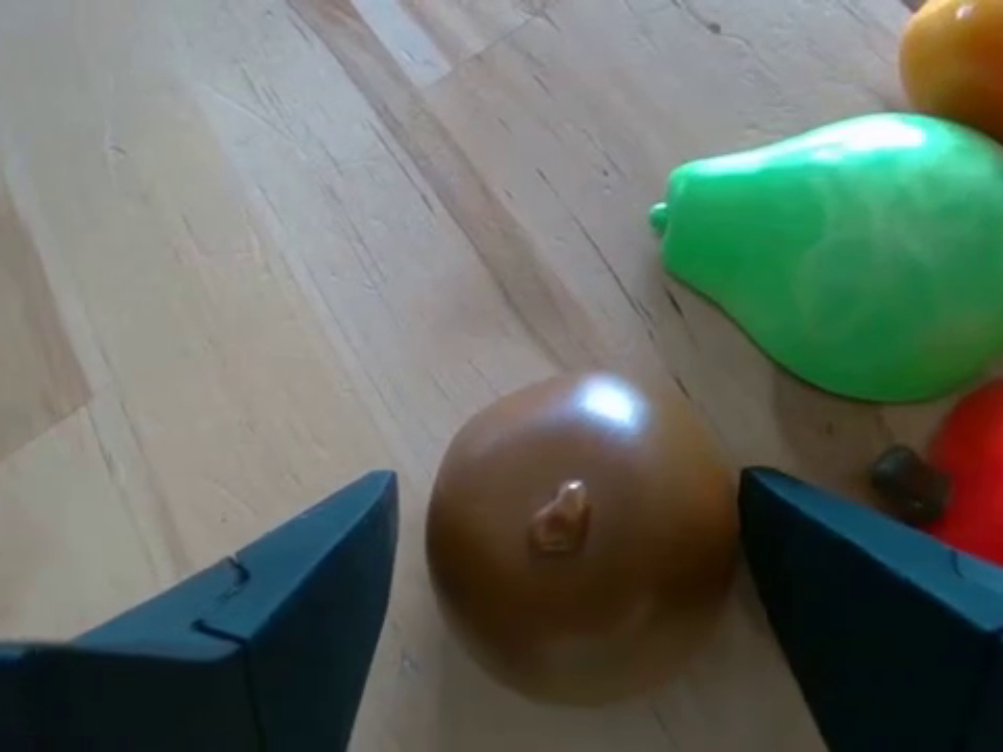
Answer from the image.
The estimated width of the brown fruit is 4.4 centimetres.
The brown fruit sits 8.7 centimetres from the camera.
